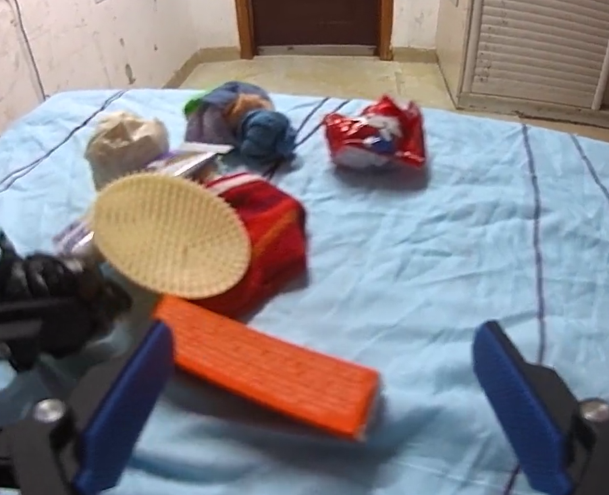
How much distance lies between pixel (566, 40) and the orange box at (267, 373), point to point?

~1.982 m

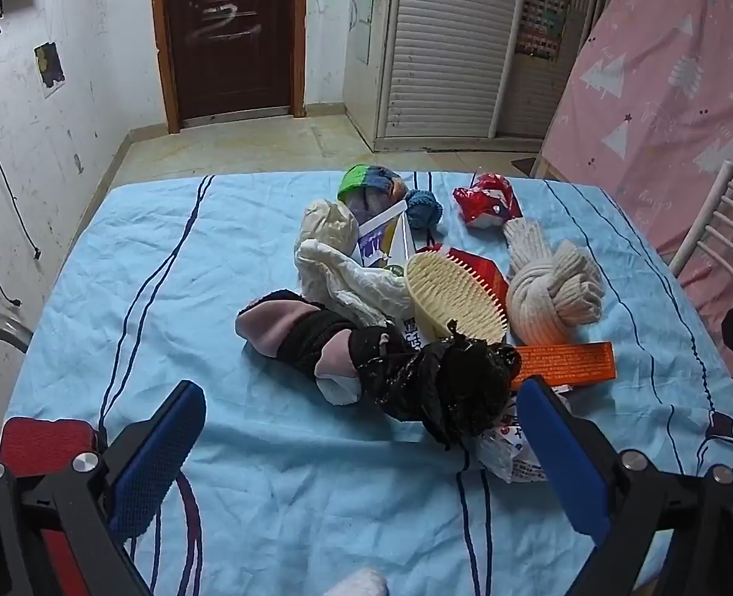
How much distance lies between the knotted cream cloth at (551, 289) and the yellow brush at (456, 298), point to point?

~0.058 m

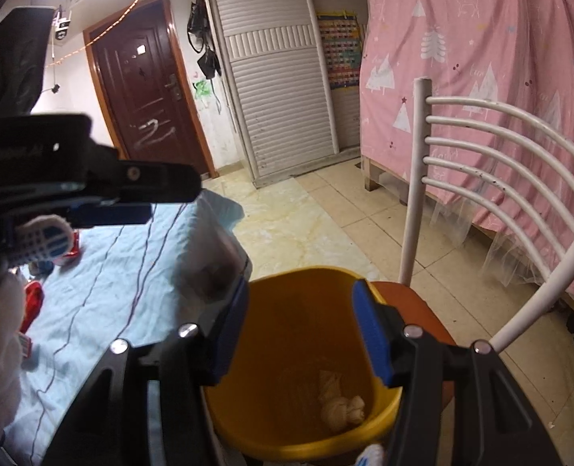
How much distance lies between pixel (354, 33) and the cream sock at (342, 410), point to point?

~2.306 m

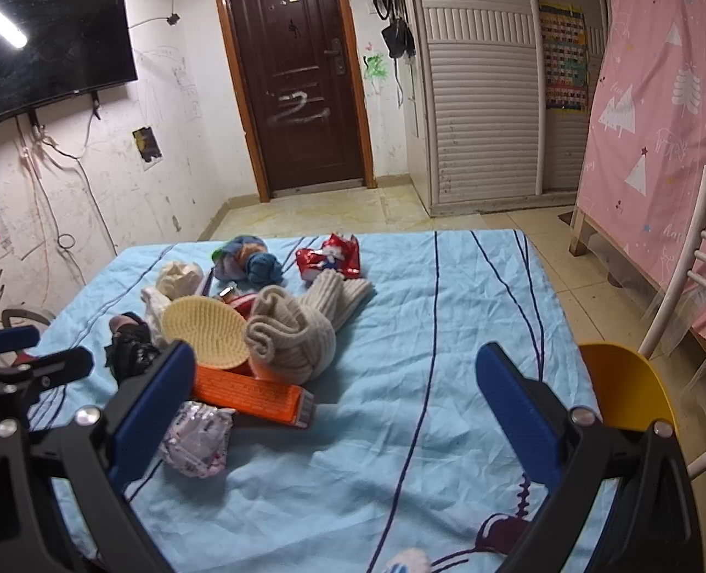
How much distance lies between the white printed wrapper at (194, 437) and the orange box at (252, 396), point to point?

~0.047 m

